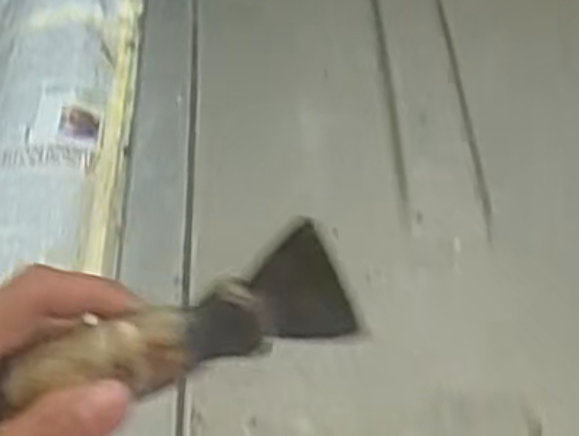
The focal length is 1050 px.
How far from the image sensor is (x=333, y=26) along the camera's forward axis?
0.67 metres

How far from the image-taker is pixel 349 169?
58.3 centimetres

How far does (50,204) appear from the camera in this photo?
56.3 centimetres

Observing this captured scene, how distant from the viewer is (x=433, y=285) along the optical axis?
0.53 meters

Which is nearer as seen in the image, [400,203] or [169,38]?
[400,203]

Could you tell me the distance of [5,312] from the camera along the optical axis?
0.36m

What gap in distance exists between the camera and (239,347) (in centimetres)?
37.3

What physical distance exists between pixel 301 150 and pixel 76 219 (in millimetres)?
134

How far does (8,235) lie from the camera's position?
1.795 feet

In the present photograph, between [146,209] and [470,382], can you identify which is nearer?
[470,382]

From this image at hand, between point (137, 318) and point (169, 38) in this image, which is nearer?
point (137, 318)

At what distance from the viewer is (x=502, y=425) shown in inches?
18.65

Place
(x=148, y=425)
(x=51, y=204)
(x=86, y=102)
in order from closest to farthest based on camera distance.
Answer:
(x=148, y=425), (x=51, y=204), (x=86, y=102)

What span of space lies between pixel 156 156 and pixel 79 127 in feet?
0.18

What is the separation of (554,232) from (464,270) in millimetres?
67

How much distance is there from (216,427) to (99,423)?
5.02 inches

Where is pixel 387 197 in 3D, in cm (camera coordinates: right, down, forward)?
(5.2, -1.1, 56.5)

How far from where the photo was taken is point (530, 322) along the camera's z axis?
1.697ft

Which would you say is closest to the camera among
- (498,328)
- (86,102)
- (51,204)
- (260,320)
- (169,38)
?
(260,320)

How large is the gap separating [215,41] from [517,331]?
0.29 metres

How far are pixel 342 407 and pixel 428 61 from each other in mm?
310

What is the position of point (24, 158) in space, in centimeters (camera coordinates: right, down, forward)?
(-15.1, -3.4, 58.8)

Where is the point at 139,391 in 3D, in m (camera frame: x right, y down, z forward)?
(-0.053, 0.061, 0.372)
